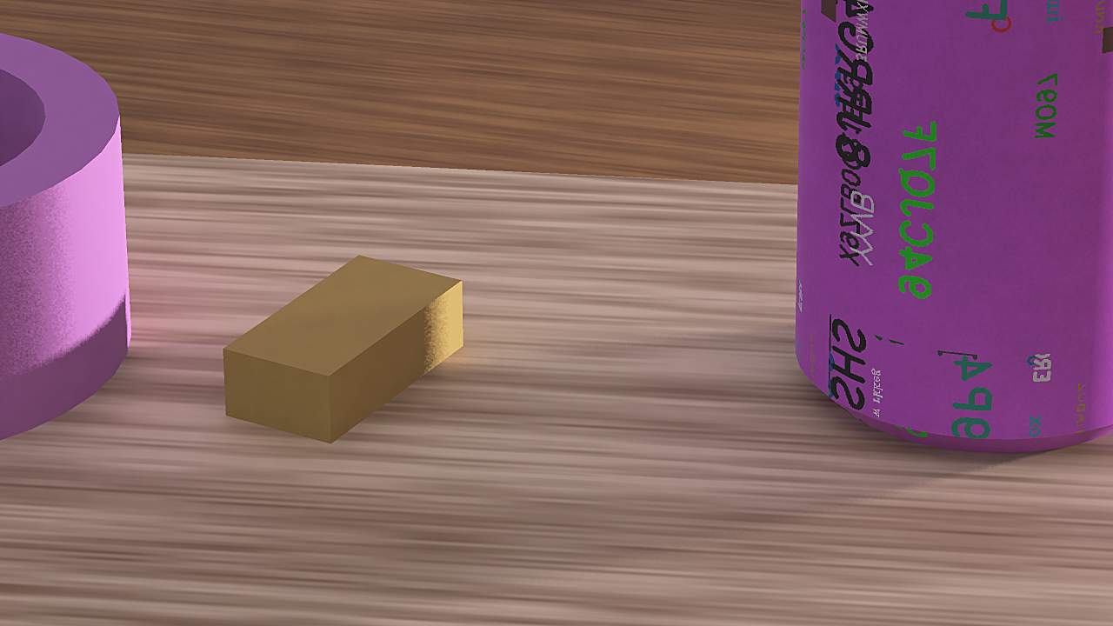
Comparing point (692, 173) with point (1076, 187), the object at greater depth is point (692, 173).
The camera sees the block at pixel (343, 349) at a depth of 87.2 cm.
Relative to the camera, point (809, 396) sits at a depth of 88.5 cm.
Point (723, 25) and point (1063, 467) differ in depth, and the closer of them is point (1063, 467).
